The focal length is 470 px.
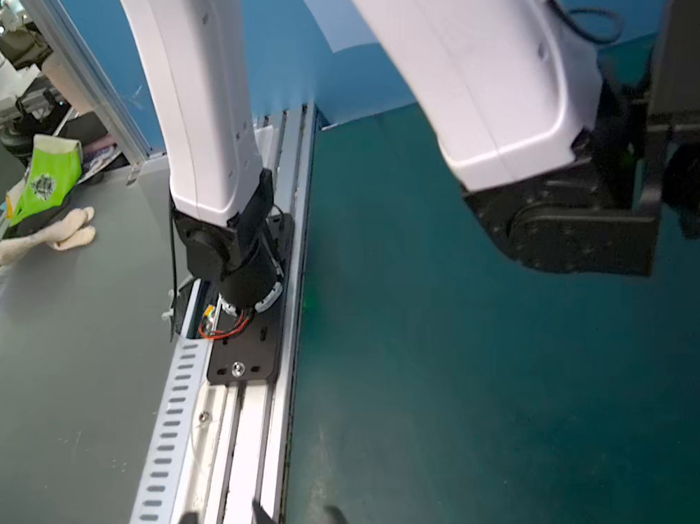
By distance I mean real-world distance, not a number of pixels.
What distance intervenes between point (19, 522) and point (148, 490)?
14.3 centimetres

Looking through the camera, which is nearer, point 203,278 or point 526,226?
point 526,226

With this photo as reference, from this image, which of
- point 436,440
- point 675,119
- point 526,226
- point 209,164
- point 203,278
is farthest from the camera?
point 203,278

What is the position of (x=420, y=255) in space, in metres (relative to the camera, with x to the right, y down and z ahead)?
(0.064, -0.006, 0.494)

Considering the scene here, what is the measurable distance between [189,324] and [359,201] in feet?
0.775

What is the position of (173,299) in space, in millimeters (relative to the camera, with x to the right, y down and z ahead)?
(-210, 41, 531)

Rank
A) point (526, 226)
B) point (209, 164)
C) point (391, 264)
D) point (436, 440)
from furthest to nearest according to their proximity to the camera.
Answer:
point (391, 264) → point (436, 440) → point (209, 164) → point (526, 226)

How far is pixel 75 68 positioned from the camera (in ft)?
2.219

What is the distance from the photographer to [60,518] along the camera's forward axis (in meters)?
0.383

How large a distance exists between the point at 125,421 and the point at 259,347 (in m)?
0.157

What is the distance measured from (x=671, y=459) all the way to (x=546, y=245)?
0.187 metres

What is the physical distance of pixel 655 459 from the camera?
338 mm

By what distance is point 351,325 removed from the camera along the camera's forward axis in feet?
1.501

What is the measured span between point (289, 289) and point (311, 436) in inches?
6.20

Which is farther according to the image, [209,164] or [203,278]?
[203,278]

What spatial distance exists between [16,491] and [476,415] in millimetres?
441

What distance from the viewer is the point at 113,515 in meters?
0.376

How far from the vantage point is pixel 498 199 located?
23.8 centimetres

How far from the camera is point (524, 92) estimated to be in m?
0.206

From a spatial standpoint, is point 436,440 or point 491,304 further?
point 491,304

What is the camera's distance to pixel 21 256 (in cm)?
64.9

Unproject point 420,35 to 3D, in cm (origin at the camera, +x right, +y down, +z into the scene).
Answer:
(2.6, -8.5, 20.6)

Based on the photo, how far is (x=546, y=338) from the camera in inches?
15.98
